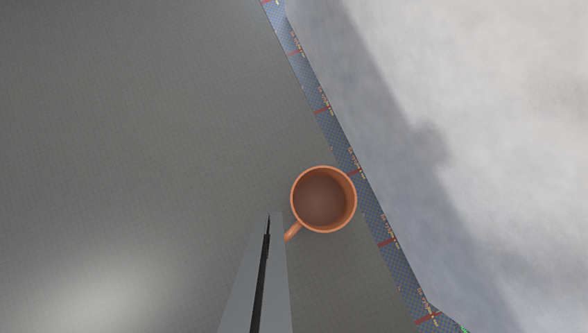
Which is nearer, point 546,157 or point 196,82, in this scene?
point 546,157

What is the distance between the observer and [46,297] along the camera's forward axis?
40.2 centimetres

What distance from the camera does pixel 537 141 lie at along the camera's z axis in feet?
1.136

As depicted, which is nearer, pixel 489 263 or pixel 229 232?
pixel 229 232

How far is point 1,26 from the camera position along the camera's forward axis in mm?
491

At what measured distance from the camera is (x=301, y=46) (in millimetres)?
1278

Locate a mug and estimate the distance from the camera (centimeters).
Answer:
(322, 200), 41.1 centimeters

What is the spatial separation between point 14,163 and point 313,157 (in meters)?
0.521

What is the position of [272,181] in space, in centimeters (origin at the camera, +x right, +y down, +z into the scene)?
(-3.5, 2.5, 42.3)

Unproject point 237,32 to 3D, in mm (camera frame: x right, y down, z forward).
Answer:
(-106, -251, 473)

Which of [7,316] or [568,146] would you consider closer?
[568,146]

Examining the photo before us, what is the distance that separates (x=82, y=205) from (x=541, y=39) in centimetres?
69.1

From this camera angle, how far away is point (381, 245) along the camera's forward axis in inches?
43.83

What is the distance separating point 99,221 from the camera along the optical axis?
421 mm

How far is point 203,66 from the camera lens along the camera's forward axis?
464 millimetres

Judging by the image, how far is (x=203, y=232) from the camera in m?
0.412

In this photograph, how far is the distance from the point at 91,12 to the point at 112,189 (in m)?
0.352

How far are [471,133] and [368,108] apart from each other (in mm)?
403
